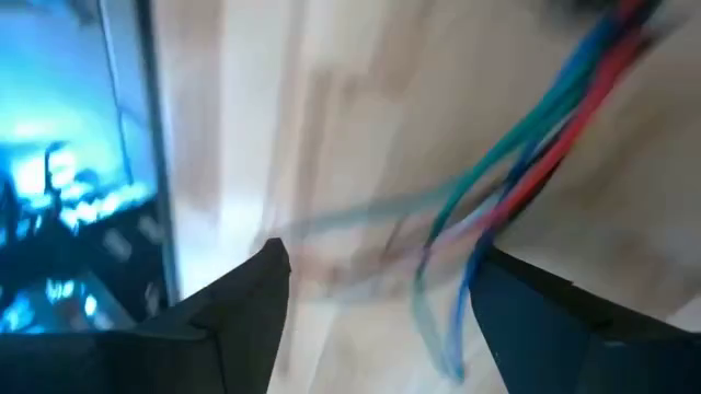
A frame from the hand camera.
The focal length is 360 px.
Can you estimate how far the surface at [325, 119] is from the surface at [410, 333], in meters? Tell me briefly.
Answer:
The surface at [410, 333] and the surface at [325, 119] sit about 0.083 meters from each other.
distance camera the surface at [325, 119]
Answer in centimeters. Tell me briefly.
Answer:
The z-distance from the camera to the surface at [325, 119] is 12.0 centimeters.
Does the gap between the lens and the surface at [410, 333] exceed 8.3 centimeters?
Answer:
Yes.
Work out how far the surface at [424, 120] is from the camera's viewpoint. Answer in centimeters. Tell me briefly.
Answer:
The range from the camera to the surface at [424, 120] is 10.0 centimeters.
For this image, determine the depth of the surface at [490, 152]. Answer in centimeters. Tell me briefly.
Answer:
Relative to the camera, the surface at [490, 152] sits at a depth of 9.3 centimeters.
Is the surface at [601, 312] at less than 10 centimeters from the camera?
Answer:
Yes.
